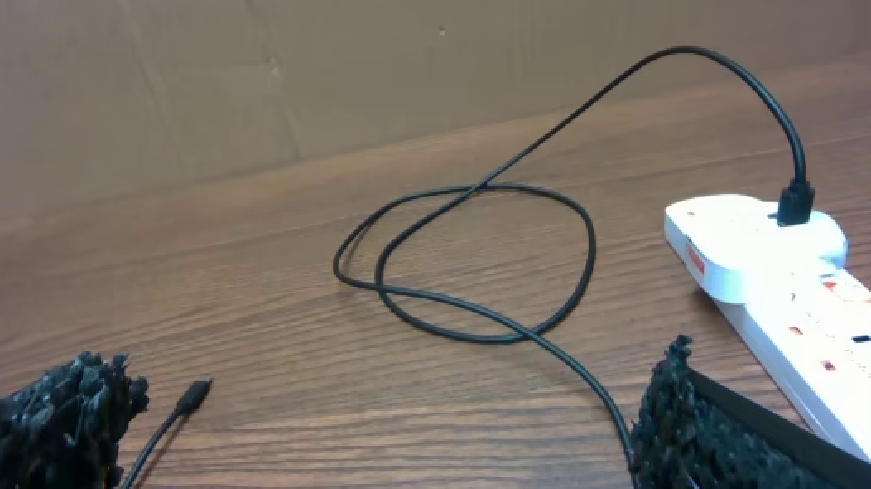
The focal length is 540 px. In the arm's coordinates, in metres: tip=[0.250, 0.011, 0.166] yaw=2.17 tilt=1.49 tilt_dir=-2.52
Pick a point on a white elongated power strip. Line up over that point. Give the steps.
White elongated power strip: at (835, 347)
Where the gripper would land: below the picture
Error right in the picture: about 0.179 m
Error up in the picture: about 0.116 m
Picture right, in the arm's axes = (cos(yaw), sin(yaw)) = (cos(2.17), sin(2.17)) = (-0.564, 0.826)
Picture up, in the arm's axes = (-sin(yaw), cos(yaw)) = (-0.826, -0.564)
Move = error right * picture right + error up * picture up = 0.179 * (-0.564, 0.826) + 0.116 * (-0.826, -0.564) = (-0.197, 0.082) m
Goal = tip + move = (0.250, 0.011) + (-0.197, 0.082) = (0.053, 0.093) m
Length of the move = sqrt((-0.197)^2 + 0.082^2) = 0.213 m
Already lined up (within 0.02 m)? 0.213 >= 0.02, so no
